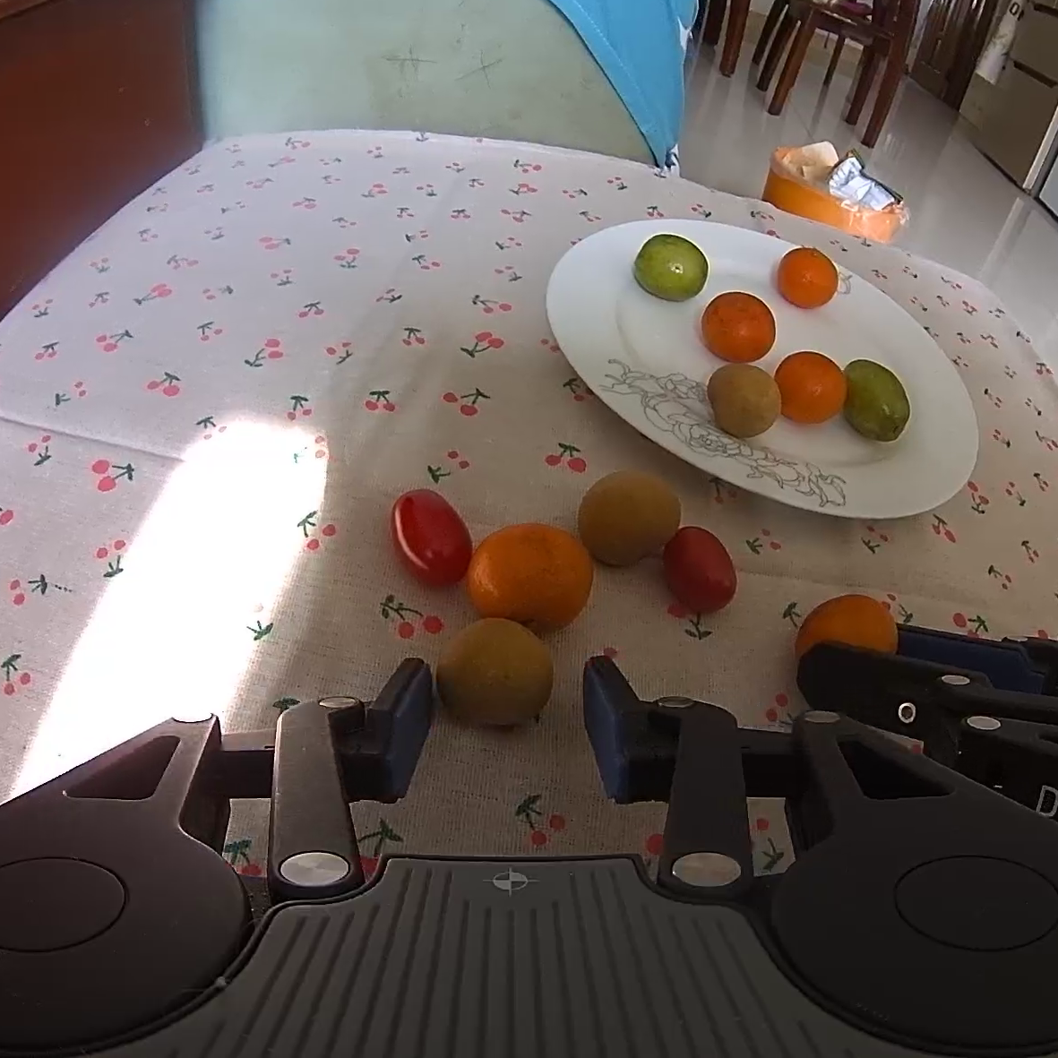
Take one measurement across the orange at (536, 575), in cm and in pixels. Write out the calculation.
Real size ≈ 3.2 cm
Endpoints: (471, 559), (590, 589)
Size in the image = √((590 - 471)² + (589 - 559)²) = 123 px
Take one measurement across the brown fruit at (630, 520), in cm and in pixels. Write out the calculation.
Real size ≈ 2.6 cm
Endpoints: (609, 475), (646, 556)
Size in the image = √((646 - 609)² + (556 - 475)²) = 89 px
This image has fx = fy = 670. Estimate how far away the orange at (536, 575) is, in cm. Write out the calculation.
Depth = focal length · real size / size in the image = 670 · 3.2 / 123 = 17.4 cm
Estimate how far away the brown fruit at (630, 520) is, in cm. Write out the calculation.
Depth = focal length · real size / size in the image = 670 · 2.6 / 89 = 19.6 cm
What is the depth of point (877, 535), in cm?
22.1
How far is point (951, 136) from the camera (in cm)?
241.9
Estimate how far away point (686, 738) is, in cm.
9.1
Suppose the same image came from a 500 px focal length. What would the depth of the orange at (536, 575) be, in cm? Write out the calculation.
Depth = focal length · real size / size in the image = 500 · 3.2 / 123 = 13.0 cm
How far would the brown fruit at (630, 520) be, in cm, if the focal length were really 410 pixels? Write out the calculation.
Depth = focal length · real size / size in the image = 410 · 2.6 / 89 = 12.0 cm
